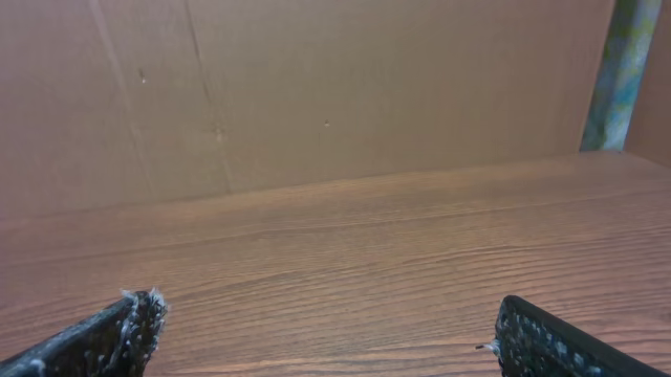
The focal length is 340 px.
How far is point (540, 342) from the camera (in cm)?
7.8
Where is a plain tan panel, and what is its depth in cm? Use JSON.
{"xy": [314, 85], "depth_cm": 57.3}
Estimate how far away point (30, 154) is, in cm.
59.8
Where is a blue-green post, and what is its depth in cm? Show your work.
Pixel: (621, 63)
Opposite edges: (599, 69), (642, 80)
Apparent span = √((642 - 599)² + (80 - 69)²) = 44 px
Real span ≈ 7.3 cm
Depth = focal length × real span / apparent span = 340 × 7.3 / 44 = 56.4 cm
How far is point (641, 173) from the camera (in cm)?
54.0
